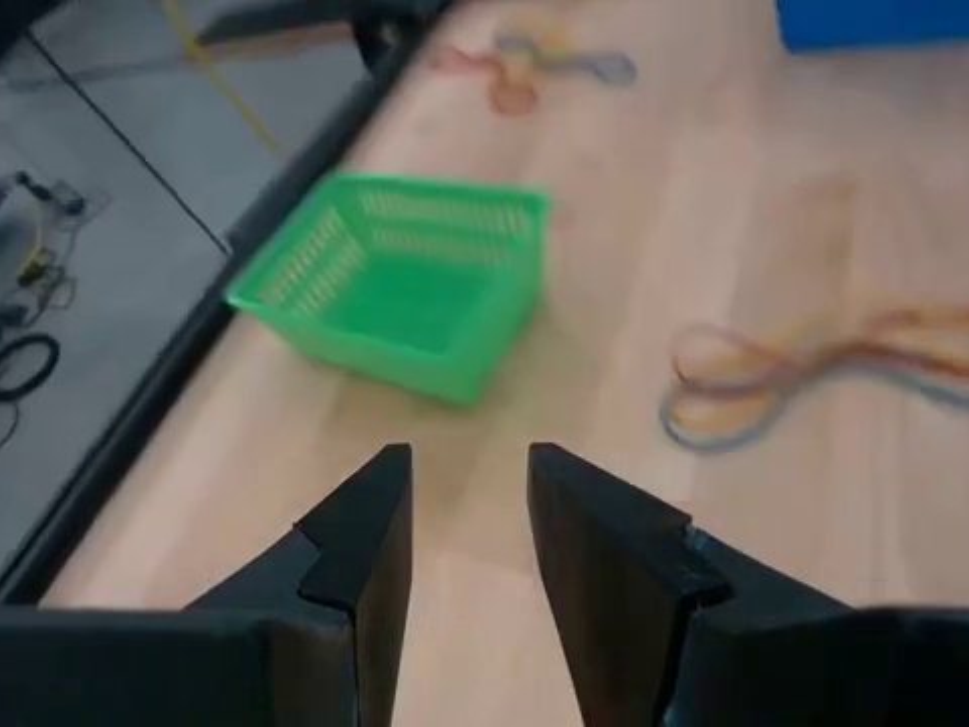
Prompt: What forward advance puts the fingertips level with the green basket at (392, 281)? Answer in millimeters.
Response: 309 mm

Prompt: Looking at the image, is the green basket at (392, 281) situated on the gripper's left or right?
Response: left

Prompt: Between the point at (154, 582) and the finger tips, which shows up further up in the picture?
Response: the finger tips

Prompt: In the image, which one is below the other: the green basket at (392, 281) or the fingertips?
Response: the fingertips

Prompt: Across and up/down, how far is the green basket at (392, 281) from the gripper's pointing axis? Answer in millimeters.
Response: left: 22 mm, then down: 33 mm

